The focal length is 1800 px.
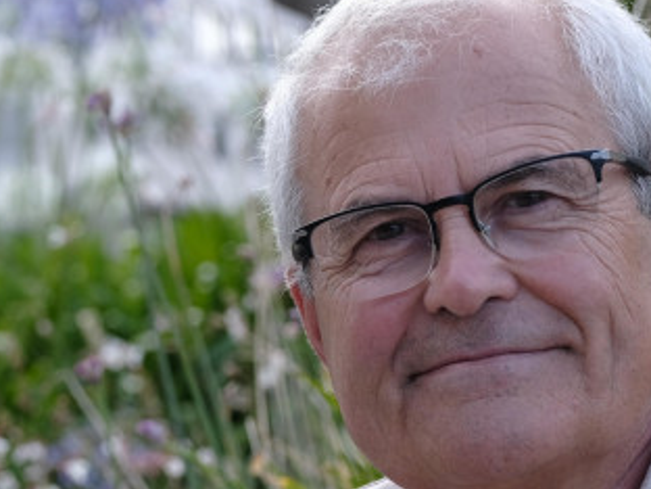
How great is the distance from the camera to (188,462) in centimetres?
307

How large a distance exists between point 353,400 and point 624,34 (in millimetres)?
460

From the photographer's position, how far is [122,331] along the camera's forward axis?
20.5ft

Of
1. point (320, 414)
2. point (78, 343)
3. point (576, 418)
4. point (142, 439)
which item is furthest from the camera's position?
point (78, 343)

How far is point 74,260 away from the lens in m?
6.59

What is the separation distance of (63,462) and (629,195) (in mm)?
2348

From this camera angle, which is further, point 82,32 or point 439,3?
point 82,32

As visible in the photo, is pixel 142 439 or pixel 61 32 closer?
pixel 142 439

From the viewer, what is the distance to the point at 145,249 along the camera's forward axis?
293cm

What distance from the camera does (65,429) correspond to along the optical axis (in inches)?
183

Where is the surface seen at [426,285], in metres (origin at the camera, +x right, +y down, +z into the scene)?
(0.10, 0.04, 1.77)

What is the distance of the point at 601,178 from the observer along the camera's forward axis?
1780 millimetres

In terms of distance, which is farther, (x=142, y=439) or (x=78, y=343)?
(x=78, y=343)

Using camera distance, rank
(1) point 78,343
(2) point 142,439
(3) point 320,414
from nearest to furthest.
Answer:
(3) point 320,414 < (2) point 142,439 < (1) point 78,343

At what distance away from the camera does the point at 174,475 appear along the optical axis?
3529mm

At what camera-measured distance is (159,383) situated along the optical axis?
576 centimetres

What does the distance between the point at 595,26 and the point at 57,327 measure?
14.5 feet

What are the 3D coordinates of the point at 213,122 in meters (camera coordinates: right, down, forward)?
(-0.43, -0.47, 7.02)

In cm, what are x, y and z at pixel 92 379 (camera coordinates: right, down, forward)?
(-42, 24, 324)

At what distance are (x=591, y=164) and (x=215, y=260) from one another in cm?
467

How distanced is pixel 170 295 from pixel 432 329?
14.4 ft

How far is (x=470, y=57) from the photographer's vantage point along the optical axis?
1754 mm

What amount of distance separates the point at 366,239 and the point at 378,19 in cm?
22
